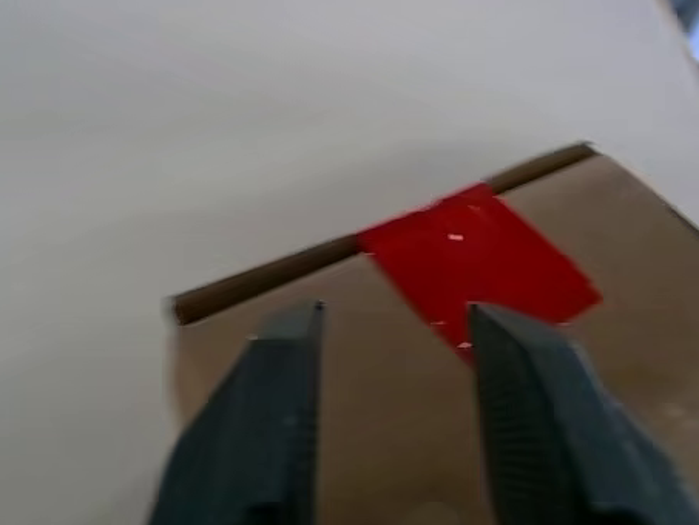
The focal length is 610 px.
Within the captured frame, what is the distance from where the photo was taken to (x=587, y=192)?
189mm

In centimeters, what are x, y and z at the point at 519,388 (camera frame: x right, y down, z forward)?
(2.1, 1.5, 7.3)

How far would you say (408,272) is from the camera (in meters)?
0.155

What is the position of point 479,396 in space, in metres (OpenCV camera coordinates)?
(0.018, 0.019, 0.084)

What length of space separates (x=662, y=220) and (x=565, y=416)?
0.479ft

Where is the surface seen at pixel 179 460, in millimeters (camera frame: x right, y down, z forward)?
(-17, 20, 62)

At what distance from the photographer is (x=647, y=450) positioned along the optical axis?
0.060 meters

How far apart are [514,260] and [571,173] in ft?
0.155

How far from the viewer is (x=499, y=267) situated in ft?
0.531

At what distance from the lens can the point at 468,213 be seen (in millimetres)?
175

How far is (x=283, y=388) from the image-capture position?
0.069 metres

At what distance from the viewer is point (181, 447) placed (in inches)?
2.50

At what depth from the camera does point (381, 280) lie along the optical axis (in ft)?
0.484

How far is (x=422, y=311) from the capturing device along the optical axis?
0.142 meters
